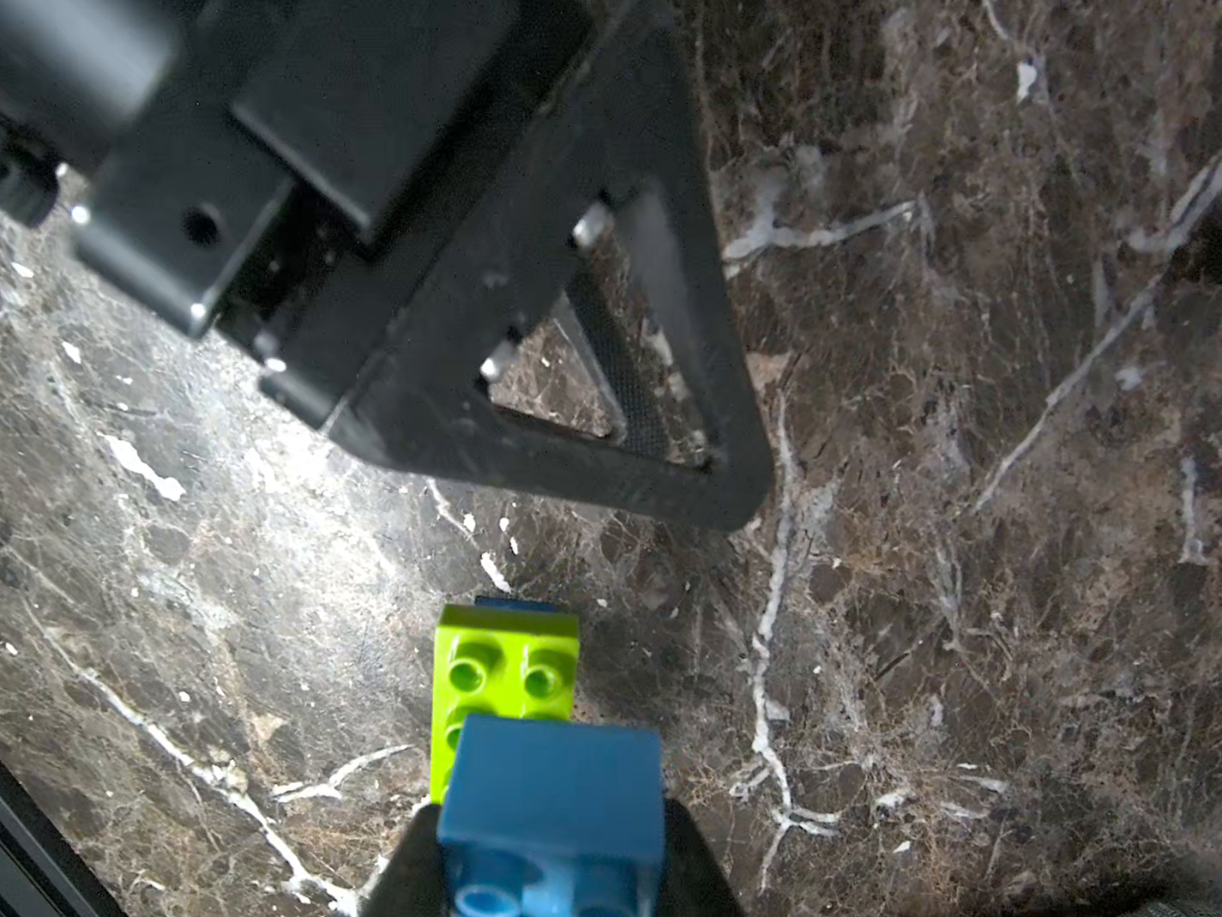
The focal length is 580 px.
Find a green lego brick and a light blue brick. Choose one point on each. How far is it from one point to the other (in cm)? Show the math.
Green lego brick: at (506, 653), depth ≈ 12.5 cm
Light blue brick: at (551, 817), depth ≈ 8.1 cm
Difference across the image ≈ 1.4 cm
Depth difference = 12.5 - 8.1 = 4.4 cm
Straight-line distance = √(difference across the image² + depth difference²) = √(1.4² + 4.4²) = 4.6 cm
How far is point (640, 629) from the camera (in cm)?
23.6
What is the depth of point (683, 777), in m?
0.263
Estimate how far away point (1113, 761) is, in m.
0.257
